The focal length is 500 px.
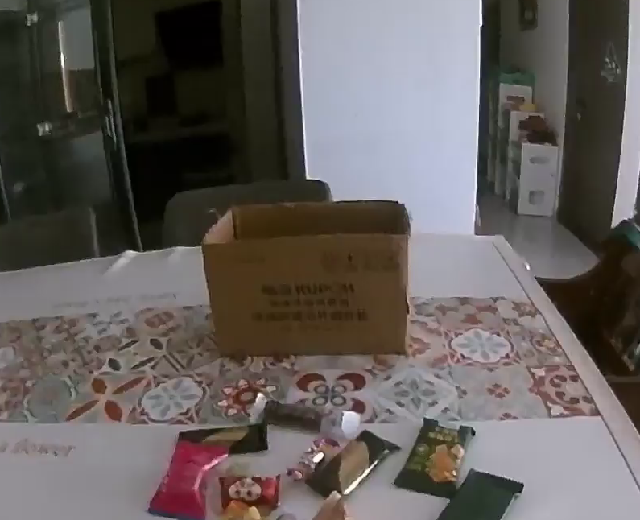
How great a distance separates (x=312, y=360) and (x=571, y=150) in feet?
11.097

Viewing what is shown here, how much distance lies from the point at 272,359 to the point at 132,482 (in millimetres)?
229

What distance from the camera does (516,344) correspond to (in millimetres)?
573

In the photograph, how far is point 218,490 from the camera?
0.384 m

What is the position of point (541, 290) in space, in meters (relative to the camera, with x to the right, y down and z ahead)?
(0.338, 0.036, 0.713)

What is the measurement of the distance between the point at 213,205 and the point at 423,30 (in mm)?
966

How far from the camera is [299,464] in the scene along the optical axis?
0.392m

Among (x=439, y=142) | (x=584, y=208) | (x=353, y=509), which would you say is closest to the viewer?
(x=353, y=509)

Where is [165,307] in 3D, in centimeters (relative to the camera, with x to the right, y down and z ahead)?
(-24.1, 6.6, 75.0)

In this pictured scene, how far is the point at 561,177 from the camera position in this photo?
3.473 m

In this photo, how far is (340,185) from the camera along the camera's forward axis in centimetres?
172.0

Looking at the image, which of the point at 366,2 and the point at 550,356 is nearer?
the point at 550,356

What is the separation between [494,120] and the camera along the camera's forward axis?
13.059ft

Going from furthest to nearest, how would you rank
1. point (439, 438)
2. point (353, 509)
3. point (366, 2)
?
point (366, 2) > point (439, 438) > point (353, 509)

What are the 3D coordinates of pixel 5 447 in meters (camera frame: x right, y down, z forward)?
(-0.366, 0.185, 0.455)

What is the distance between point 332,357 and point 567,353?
289mm

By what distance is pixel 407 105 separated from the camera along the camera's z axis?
1603 millimetres

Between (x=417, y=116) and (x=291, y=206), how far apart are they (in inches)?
43.38

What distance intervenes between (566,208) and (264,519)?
3.630m

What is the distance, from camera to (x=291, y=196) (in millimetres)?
1039

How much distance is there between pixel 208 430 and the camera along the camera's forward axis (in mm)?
452

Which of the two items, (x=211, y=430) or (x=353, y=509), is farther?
(x=211, y=430)

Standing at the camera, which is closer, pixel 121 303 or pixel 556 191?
pixel 121 303
